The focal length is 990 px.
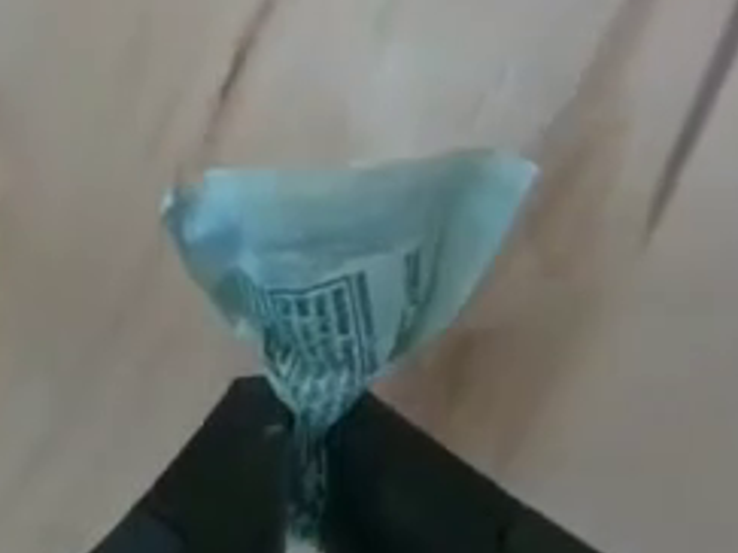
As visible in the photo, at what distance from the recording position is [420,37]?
11.9 centimetres

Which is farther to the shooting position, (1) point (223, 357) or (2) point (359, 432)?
(1) point (223, 357)

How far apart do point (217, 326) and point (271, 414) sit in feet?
0.088

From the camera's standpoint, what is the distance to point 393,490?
0.261 feet

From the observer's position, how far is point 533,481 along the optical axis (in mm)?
135

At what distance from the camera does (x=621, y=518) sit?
5.49 inches

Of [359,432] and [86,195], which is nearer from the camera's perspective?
[359,432]

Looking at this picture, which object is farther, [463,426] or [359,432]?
[463,426]

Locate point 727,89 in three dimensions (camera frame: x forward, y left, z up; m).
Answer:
(0.130, -0.044, 0.023)

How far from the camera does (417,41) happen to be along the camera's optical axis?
119 millimetres

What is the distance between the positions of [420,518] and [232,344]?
0.053 m

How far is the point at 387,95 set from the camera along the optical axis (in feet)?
0.393

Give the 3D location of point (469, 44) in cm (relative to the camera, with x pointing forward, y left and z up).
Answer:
(12.1, -1.2, 2.8)

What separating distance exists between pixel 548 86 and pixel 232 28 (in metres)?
0.039

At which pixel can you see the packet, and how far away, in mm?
[302,393], 101 mm

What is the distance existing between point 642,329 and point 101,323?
2.73 inches

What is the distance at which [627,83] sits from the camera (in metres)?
0.126

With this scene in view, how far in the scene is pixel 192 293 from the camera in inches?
4.69
